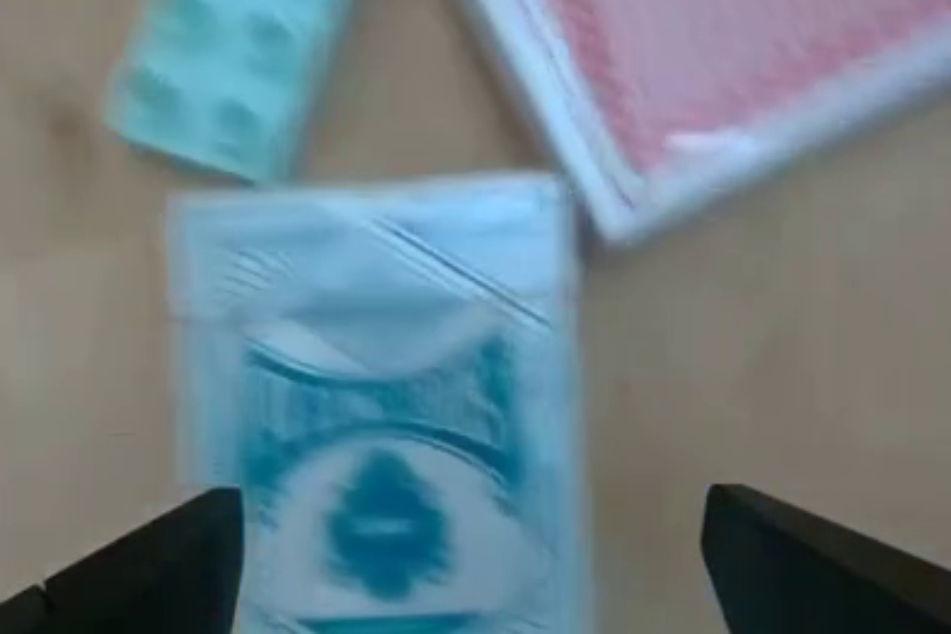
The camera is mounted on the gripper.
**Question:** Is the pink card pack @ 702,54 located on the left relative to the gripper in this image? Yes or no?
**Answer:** no

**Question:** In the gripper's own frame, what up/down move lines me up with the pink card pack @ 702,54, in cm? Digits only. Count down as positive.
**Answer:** -6.1

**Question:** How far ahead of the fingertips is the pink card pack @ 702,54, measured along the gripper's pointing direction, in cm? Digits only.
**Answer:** 4.4

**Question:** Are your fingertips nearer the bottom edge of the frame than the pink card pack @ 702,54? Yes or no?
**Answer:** yes

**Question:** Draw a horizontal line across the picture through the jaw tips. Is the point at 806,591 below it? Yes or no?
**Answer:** yes

